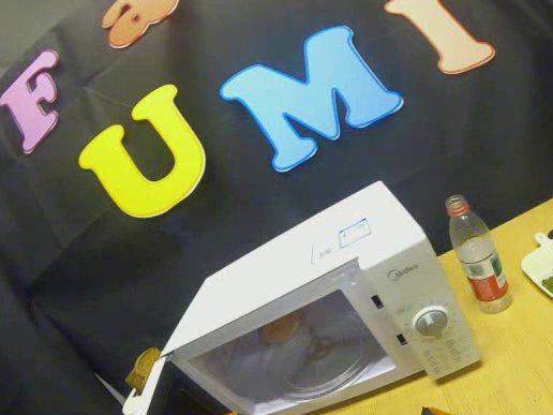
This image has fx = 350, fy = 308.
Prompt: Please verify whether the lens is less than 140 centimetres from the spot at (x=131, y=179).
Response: yes

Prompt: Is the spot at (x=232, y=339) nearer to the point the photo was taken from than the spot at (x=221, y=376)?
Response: yes

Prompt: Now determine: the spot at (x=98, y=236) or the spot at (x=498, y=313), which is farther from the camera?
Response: the spot at (x=98, y=236)

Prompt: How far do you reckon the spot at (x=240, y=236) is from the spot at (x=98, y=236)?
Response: 40.0 centimetres

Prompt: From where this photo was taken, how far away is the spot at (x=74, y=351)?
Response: 86.4 centimetres

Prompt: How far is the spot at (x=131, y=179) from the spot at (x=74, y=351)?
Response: 63.3 centimetres

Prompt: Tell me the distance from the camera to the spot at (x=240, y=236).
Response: 82.1 centimetres

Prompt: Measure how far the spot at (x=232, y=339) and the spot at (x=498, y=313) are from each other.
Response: 41.1 centimetres

